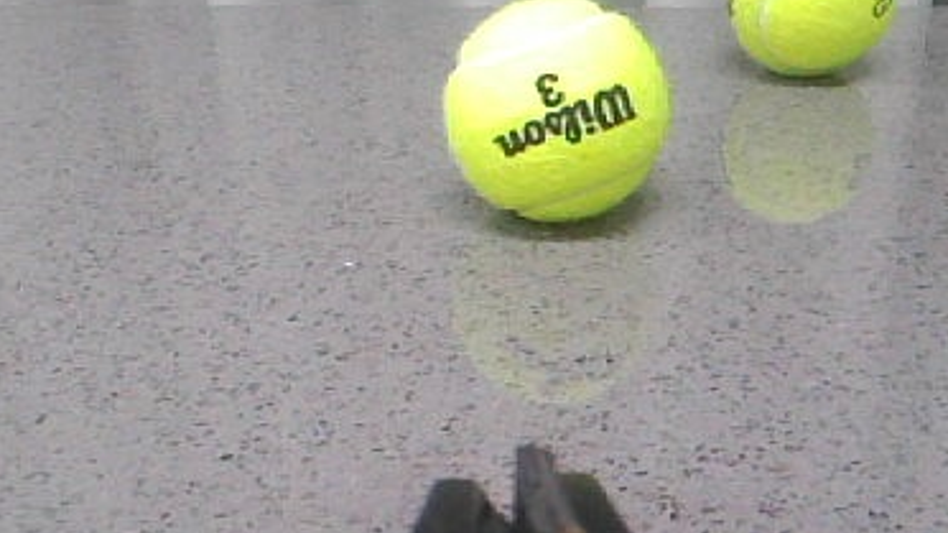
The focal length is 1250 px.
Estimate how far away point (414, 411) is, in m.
0.285
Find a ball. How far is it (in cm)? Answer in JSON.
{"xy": [559, 87], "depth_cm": 34.9}
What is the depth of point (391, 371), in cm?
30.2
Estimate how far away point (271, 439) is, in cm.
27.5
